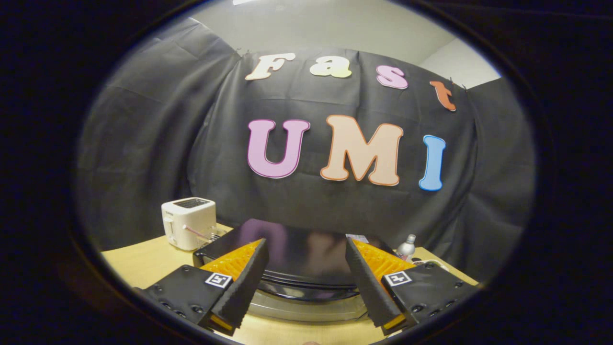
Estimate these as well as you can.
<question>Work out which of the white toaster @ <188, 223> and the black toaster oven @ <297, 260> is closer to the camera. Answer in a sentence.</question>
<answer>The nearer one is the black toaster oven.</answer>
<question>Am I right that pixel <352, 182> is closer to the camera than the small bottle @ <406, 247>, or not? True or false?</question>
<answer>false</answer>
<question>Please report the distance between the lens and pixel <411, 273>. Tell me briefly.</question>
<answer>2.4 inches, roughly.</answer>
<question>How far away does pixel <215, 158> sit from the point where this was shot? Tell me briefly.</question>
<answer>Close to 27.5 inches.</answer>
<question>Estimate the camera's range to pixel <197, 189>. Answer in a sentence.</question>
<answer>I'd say 28.0 inches.</answer>
